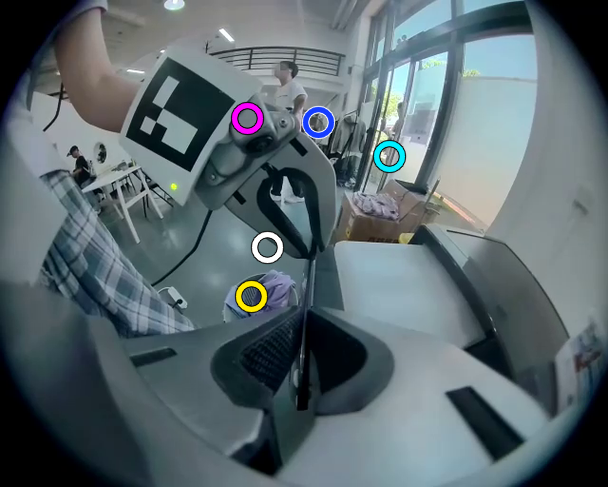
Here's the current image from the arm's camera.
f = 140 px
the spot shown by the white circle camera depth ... 1.39 m.
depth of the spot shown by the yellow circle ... 0.78 m.
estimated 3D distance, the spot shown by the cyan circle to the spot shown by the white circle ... 2.25 m.
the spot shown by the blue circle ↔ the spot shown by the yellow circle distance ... 5.39 m.
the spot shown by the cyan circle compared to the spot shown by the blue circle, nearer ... The spot shown by the cyan circle.
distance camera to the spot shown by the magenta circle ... 0.06 m.
